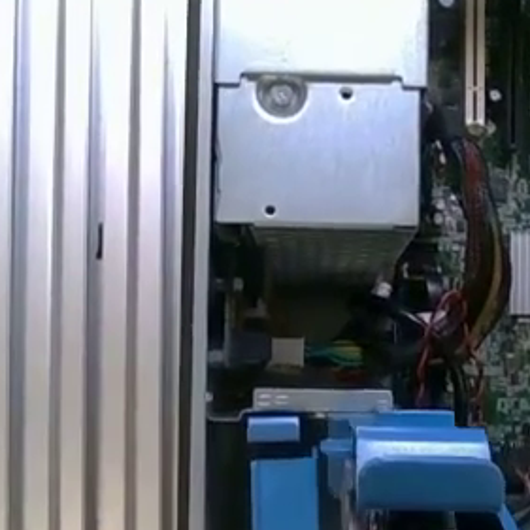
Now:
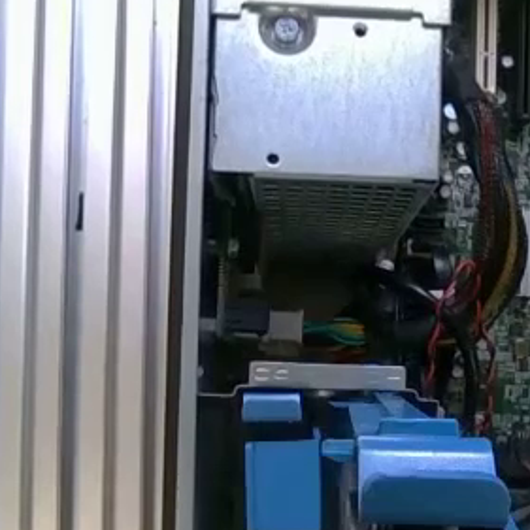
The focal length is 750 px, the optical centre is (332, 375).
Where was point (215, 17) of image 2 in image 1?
[217, 86]
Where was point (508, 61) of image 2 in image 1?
[495, 94]
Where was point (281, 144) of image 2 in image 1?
[278, 197]
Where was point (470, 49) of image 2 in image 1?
[460, 84]
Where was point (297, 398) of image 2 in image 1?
[296, 421]
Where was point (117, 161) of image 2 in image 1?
[134, 193]
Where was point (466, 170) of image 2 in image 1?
[457, 199]
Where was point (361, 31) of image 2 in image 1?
[347, 94]
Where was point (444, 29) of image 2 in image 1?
[421, 90]
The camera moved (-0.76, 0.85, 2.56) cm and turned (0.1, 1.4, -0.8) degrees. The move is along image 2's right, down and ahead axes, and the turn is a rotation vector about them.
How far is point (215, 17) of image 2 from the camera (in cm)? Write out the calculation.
Same point in image 1: (217, 86)
Lens distortion: small
Corrected for the turn = (217, 86) rotated by (-0.1, -1.4, 0.8) degrees = (202, 85)
Shift in y = 85 − 17 = 68 px
Pixels from centre = 85 − 375 = -290 px
Depth = (focal length × move down − pixels from centre × move ahead) / shift = (750 × 0.85 − (-290) × 2.56) / 68 = (637.5 − (-742.4)) / 68 = 1379.9 / 68 = 20.3 cm
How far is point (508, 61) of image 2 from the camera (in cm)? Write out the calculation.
Same point in image 1: (495, 94)
Lens distortion: small
Corrected for the turn = (495, 94) rotated by (-0.1, -1.4, 0.8) degrees = (480, 99)
Shift in y = 99 − 61 = 38 px
Pixels from centre = 99 − 375 = -276 px
Depth = (focal length × move down − pixels from centre × move ahead) / shift = (750 × 0.85 − (-276) × 2.56) / 38 = (637.5 − (-706.56)) / 38 = 1344.06 / 38 = 35.4 cm
